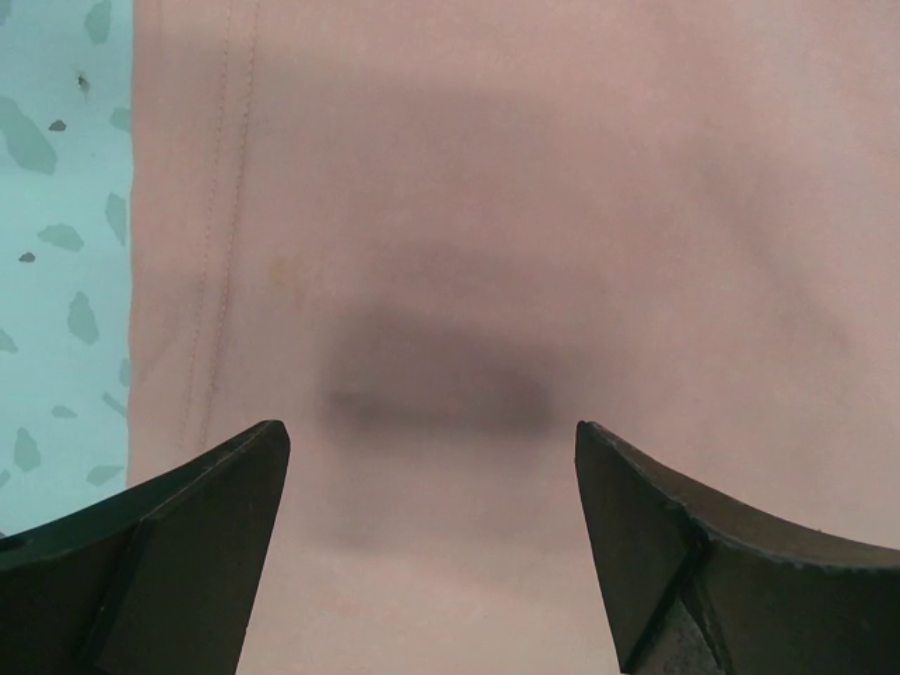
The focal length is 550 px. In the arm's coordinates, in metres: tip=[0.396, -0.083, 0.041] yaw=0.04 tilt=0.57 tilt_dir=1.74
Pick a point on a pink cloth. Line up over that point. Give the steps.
Pink cloth: at (445, 231)
Where the gripper would land: (438, 397)
Offset right in the picture ≈ 0.001 m
Offset up in the picture ≈ 0.051 m
Picture right, in the arm's axes = (cos(yaw), sin(yaw)) = (cos(0.04), sin(0.04)) = (0.999, 0.040)
Picture up, in the arm's axes = (-sin(yaw), cos(yaw)) = (-0.040, 0.999)
Move = offset right · picture right + offset up · picture up = 0.001 · (0.999, 0.040) + 0.051 · (-0.040, 0.999) = (-0.001, 0.051) m
Goal = tip + move = (0.396, -0.083) + (-0.001, 0.051) = (0.395, -0.032) m
Distance to move = √((-0.001)² + 0.051²) = 0.051 m
Lined up before the move (within 0.02 m)? 0.051 ≥ 0.02, so no
